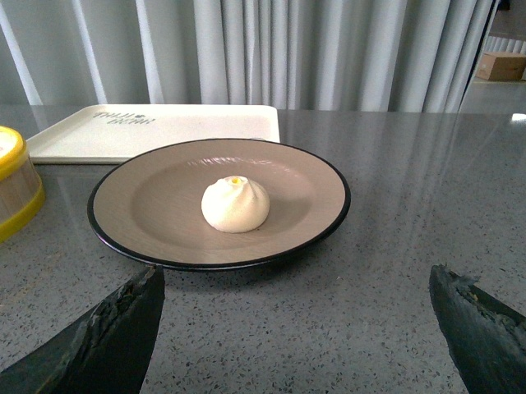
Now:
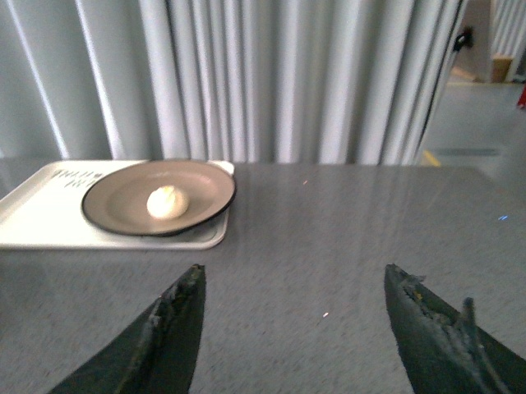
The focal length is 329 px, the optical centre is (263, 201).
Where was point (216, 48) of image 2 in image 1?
out of view
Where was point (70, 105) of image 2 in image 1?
[111, 47]
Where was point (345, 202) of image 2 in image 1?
[396, 136]
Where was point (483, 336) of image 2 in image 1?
on the gripper
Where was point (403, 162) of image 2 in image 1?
[448, 110]
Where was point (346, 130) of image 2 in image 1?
[391, 72]
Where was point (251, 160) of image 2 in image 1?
[291, 106]
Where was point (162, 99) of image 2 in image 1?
[205, 39]
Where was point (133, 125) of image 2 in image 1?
[173, 68]
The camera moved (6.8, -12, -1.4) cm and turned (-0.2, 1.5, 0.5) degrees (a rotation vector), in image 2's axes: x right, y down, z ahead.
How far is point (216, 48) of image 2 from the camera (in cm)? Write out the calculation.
Match in image 1: out of view, so can't triangulate
Depth by eye ≈ 59.6 cm
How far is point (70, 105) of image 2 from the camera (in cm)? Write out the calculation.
Match in image 1: (111, 47)
Lens distortion: small
Corrected for the turn = (111, 47) rotated by (0.2, -1.5, -0.5) degrees = (99, 45)
Shift in y = 45 - 105 = -60 px
Pixels from centre = 45 - 201 = -156 px
Depth = (focal length · move down - pixels from centre · move ahead) / shift = (329 · (-12) - (-156) · (-1.4)) / (-60) = (-3948 - 218.4) / (-60) = -4166.4 / (-60) = 69.4 cm
